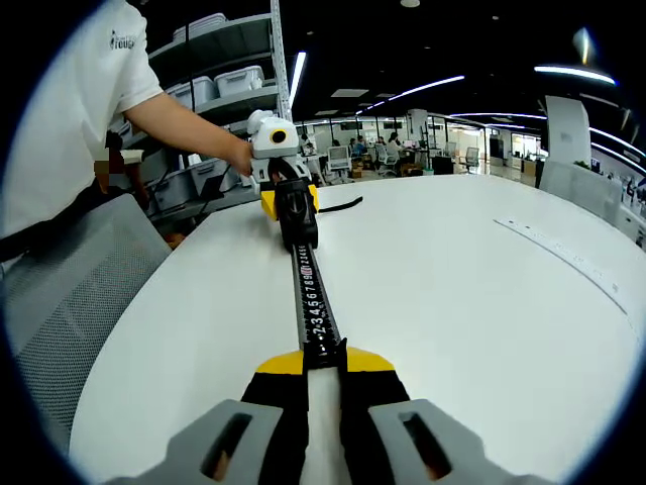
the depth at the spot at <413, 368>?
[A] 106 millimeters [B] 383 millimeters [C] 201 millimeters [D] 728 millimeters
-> [A]
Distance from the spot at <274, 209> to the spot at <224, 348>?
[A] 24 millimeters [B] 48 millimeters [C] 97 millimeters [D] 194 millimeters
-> [D]
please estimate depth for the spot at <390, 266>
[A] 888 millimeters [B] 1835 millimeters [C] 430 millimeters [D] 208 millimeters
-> [D]
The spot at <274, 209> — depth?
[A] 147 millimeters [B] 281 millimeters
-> [B]
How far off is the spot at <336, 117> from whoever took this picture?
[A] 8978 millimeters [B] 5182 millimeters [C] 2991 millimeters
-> [B]
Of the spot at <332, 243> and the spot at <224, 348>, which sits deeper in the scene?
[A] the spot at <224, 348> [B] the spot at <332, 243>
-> [B]
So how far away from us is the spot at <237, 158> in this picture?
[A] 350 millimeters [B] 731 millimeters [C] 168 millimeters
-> [A]
